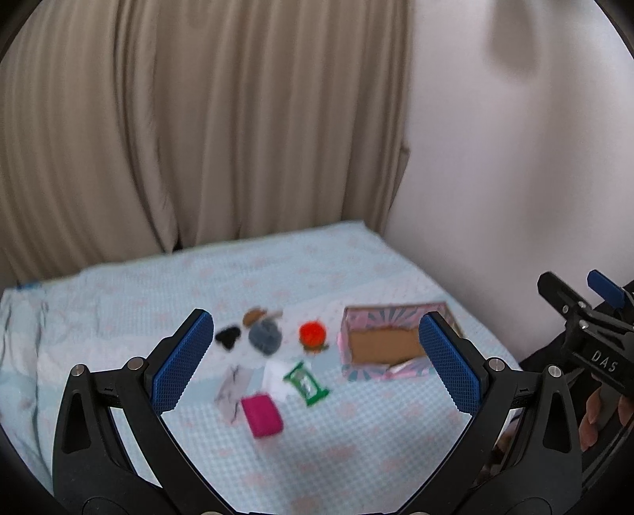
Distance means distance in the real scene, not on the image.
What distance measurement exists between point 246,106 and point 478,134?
33.96 inches

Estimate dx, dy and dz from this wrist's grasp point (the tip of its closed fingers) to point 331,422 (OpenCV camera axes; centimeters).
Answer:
(2.9, 35.2, 29.7)

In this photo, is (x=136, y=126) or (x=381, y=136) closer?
(x=136, y=126)

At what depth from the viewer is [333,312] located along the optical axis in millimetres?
715

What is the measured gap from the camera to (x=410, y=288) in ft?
2.74

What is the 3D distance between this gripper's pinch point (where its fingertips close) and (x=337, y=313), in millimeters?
611

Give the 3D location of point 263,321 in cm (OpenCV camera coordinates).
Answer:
(-13.6, 19.5, 58.7)

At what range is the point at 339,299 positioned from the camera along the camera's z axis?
76.2 cm

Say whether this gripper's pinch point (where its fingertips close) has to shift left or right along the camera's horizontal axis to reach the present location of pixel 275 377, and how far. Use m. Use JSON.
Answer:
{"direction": "left", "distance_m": 0.101}

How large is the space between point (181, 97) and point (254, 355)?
850 mm

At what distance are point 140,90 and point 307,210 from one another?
0.85 m

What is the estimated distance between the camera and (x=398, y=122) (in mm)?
984

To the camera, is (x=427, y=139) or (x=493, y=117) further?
(x=427, y=139)

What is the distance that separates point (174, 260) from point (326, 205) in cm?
70.5

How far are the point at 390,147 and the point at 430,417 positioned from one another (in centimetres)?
107.5

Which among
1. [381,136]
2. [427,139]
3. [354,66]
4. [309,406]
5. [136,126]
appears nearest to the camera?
[309,406]

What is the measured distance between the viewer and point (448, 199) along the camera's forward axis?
898 millimetres

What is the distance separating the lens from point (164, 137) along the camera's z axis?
0.68 metres

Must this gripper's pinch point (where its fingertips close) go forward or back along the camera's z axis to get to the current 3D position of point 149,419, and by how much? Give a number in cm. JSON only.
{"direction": "back", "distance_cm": 8.9}

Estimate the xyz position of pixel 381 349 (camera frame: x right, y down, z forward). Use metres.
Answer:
(0.171, 0.283, 0.599)

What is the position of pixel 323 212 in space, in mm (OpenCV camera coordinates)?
(25, -147, 1149)

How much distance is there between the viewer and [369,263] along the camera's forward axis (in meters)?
0.93

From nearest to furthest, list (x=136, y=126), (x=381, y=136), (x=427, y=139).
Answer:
1. (x=136, y=126)
2. (x=427, y=139)
3. (x=381, y=136)

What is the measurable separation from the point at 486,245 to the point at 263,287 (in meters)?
0.82

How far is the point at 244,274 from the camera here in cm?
79.1

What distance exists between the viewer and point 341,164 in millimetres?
1047

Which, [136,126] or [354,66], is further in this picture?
[354,66]
